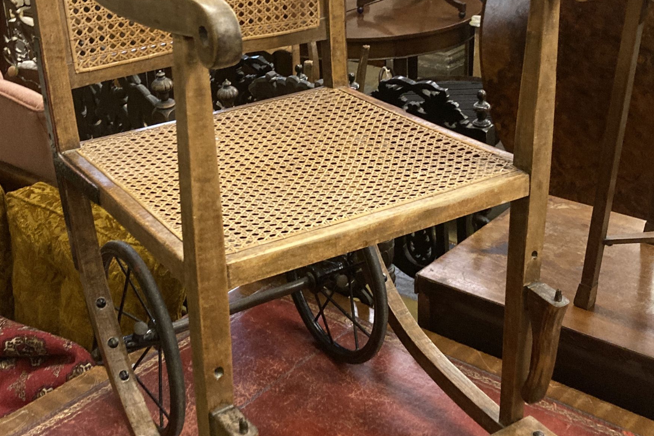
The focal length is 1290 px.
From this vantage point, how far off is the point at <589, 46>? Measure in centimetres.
Approximately 221 cm.
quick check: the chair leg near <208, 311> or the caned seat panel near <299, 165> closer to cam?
The chair leg.
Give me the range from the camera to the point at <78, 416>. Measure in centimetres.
Roughly 191 cm.
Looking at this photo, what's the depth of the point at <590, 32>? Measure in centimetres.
Depth: 220 cm.
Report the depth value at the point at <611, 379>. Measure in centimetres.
It's roughly 195 cm from the lens.
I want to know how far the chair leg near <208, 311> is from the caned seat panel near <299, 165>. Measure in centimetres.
The distance is about 33 cm.
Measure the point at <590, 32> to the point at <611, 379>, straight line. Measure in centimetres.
Somewhere around 60 cm.
